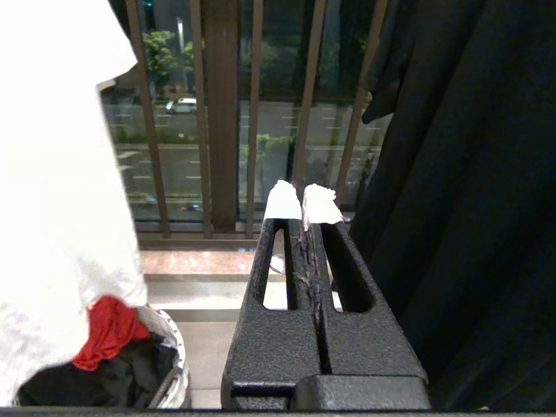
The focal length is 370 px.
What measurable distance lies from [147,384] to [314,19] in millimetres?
857

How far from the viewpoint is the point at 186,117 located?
0.941 m

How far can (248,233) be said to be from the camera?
3.741ft

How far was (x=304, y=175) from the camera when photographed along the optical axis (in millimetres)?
1052

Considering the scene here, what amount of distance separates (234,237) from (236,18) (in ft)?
1.983

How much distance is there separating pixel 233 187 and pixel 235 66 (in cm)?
33.9

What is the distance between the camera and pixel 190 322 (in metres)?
1.270

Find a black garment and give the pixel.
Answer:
(503, 202)

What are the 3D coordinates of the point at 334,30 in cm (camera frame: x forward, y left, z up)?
(81.2, -12.2, 38.7)

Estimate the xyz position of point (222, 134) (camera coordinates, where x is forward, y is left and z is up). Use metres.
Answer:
(0.940, 0.141, 0.186)

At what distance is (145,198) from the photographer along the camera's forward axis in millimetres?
1088

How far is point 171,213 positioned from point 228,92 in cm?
41.7

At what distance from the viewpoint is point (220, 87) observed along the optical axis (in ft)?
2.839

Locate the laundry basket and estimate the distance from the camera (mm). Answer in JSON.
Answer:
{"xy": [168, 348], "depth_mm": 853}

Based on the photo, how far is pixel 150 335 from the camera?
887 millimetres

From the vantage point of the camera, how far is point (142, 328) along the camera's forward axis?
89.4cm
